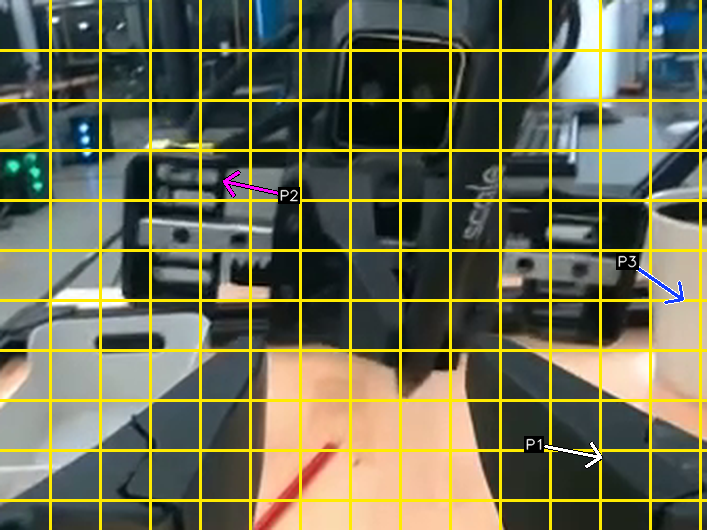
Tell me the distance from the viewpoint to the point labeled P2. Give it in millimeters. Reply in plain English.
The camera is separated from the point labeled P2 by 249 millimetres.
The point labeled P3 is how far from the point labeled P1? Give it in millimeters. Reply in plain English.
The direct distance between the point labeled P1 and the point labeled P3 works out to 482 millimetres.
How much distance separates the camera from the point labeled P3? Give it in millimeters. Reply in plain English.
The camera sees the point labeled P3 at a depth of 503 millimetres.
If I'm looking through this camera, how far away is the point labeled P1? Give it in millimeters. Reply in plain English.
The range from the camera to the point labeled P1 is 69 millimetres.
